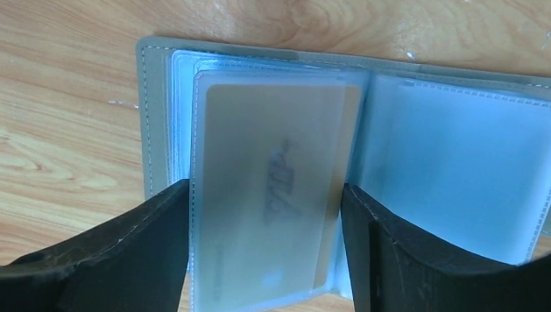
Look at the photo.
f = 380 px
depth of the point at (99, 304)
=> It's roughly 73 millimeters from the lens.
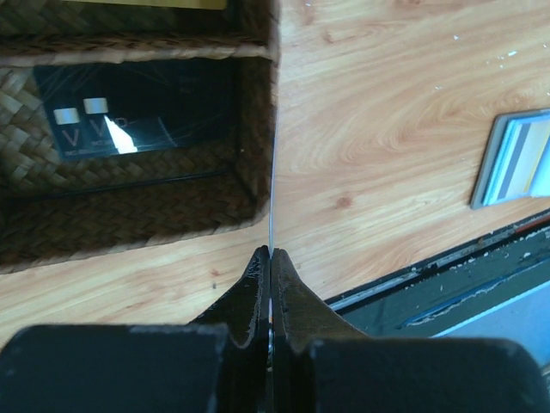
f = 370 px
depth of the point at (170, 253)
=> It's roughly 301 millimeters from the lens.
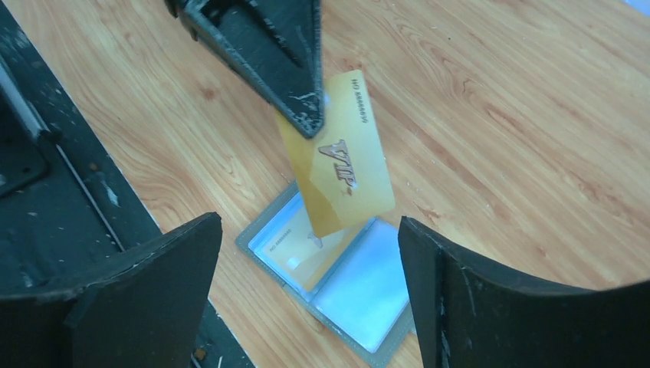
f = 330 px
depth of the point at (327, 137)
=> It's roughly 183 millimeters from the lens.
